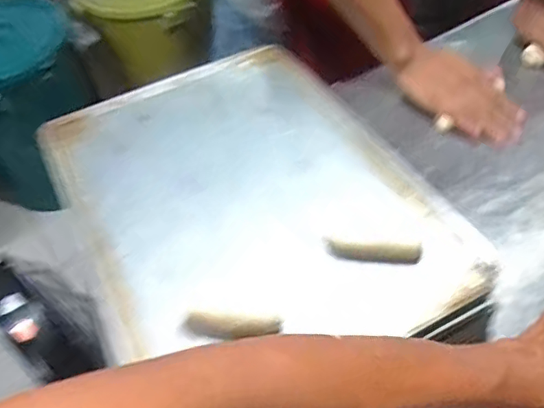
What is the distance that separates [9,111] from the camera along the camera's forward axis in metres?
1.367

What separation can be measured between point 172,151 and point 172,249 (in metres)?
0.132

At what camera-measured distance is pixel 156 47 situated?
146.0 centimetres

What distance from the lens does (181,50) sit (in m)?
1.500

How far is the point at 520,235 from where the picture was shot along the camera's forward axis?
2.007 feet

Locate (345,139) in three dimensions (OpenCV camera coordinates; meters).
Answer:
(0.085, -0.075, 0.606)

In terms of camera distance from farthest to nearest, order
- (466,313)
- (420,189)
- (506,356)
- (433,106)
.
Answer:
(433,106) → (420,189) → (466,313) → (506,356)

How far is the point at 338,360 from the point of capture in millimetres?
298

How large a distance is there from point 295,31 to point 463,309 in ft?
1.977

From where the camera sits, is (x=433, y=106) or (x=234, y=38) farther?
(x=234, y=38)

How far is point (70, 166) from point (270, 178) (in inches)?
9.66

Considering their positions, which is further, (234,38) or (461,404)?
(234,38)

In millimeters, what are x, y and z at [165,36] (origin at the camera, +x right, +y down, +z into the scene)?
(-298, -467, 1448)

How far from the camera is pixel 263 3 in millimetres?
902

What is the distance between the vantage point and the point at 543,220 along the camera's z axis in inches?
24.43

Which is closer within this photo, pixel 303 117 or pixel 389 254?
pixel 389 254

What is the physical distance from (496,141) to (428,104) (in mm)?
105

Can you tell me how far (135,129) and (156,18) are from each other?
0.870 meters

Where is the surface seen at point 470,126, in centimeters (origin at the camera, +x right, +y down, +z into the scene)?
(26.7, -10.4, 69.6)

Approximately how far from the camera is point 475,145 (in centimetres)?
68.9

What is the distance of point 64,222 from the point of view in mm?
1686

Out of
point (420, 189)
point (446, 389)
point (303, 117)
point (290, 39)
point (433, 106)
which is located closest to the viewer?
point (446, 389)

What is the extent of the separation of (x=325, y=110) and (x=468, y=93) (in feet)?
0.687
